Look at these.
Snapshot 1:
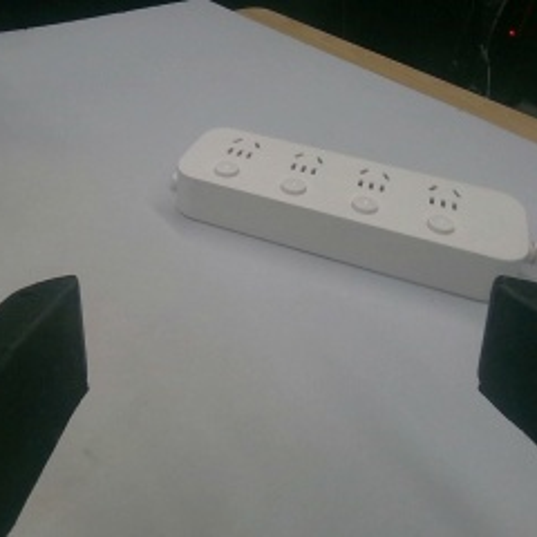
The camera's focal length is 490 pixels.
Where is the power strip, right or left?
right

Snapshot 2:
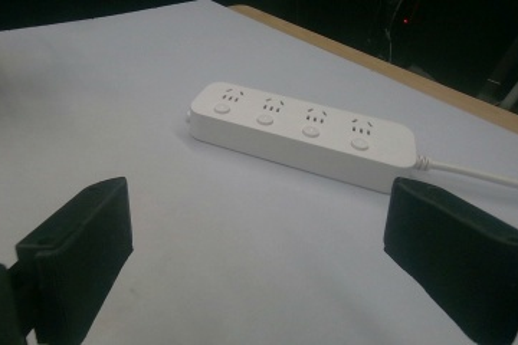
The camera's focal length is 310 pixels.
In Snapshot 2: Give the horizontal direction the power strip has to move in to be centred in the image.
left

